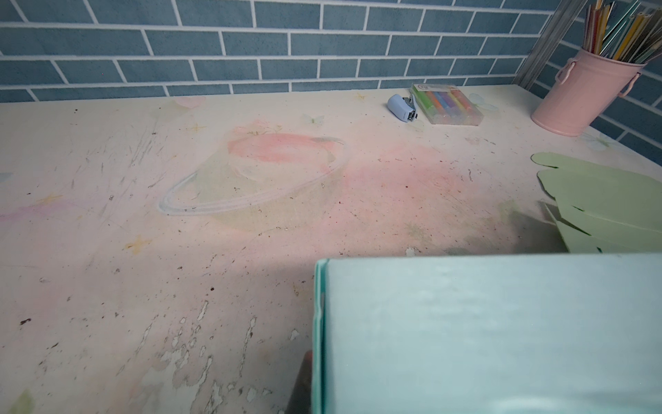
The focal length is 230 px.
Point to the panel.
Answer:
[483, 333]

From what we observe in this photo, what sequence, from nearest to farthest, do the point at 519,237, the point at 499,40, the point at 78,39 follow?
the point at 519,237
the point at 78,39
the point at 499,40

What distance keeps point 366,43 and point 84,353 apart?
0.63m

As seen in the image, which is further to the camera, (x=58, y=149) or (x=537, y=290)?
(x=58, y=149)

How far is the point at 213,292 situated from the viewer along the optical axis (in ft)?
0.71

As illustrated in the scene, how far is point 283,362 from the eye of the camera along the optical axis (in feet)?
0.60

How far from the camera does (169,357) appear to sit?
182 millimetres

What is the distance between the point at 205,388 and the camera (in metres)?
0.17

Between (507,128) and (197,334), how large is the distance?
604 mm

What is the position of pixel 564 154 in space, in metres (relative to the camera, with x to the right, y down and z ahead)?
(0.434, -0.121, 0.416)

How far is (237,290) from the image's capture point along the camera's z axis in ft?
0.72

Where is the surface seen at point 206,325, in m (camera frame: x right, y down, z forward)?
(-0.099, 0.079, 0.198)

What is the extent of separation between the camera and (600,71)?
0.39 metres

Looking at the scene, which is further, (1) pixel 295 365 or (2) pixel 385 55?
(2) pixel 385 55

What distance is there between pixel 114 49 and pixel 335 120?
1.324 feet

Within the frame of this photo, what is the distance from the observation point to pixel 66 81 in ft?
1.39

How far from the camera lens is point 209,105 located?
1.416 feet

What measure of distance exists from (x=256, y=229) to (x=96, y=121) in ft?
1.16
